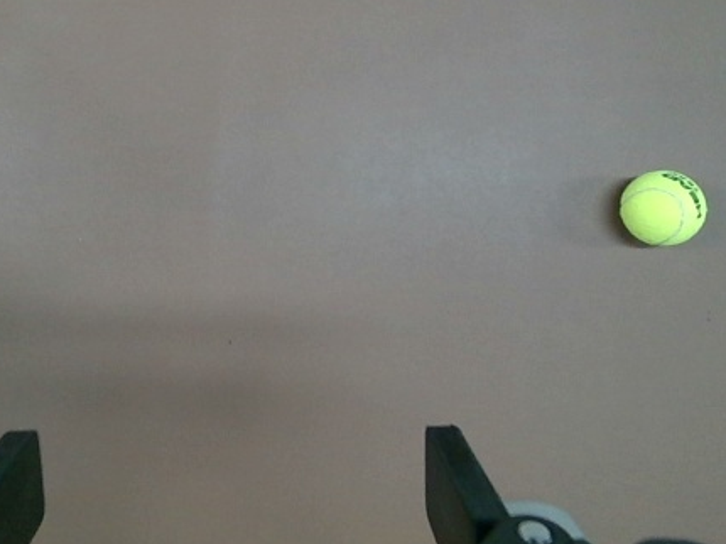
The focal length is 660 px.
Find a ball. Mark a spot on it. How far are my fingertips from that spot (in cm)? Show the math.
Where the fingertips would meet: pixel (234, 438), depth ~ 16.4 cm
Ball: pixel (662, 205), depth ~ 55.2 cm
Forward = object depth - fingertip depth = 55.2 - 16.4 = 38.8 cm
Right of the fingertips ~ 33.9 cm
Down from the fingertips ~ -5.6 cm
Straight-line distance = sqrt(forward**2 + right**2 + down**2) = sqrt(38.8**2 + 33.9**2 + (-5.6)**2) = 51.8 cm
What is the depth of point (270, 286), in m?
0.634
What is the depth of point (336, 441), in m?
0.622
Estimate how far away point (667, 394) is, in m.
0.596
